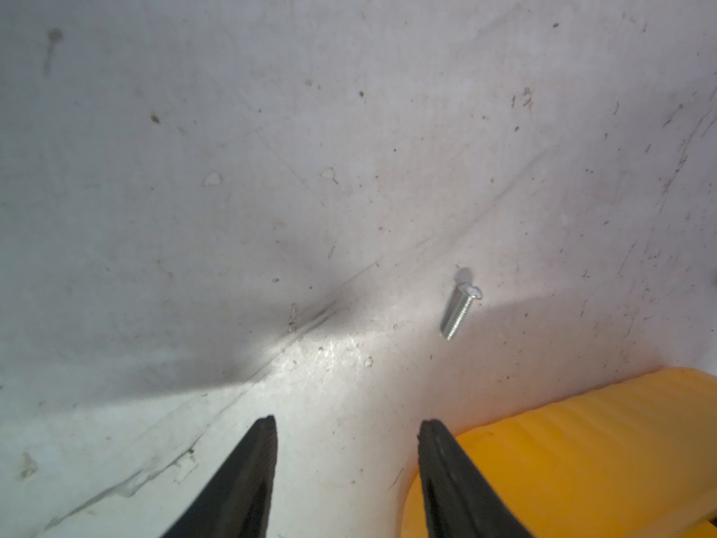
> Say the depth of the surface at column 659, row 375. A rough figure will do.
18 cm.
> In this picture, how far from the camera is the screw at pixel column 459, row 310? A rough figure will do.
13 cm.
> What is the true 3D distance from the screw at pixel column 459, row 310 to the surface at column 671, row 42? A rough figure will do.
13 cm.
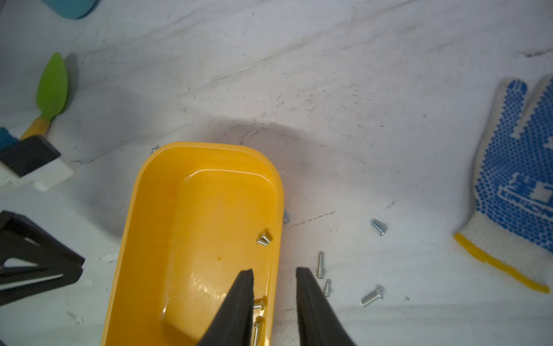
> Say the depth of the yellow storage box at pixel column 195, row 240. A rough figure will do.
26 cm.
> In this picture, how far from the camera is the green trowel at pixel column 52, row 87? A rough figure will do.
34 cm.
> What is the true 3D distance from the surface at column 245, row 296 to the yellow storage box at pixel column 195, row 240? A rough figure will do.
21 cm.
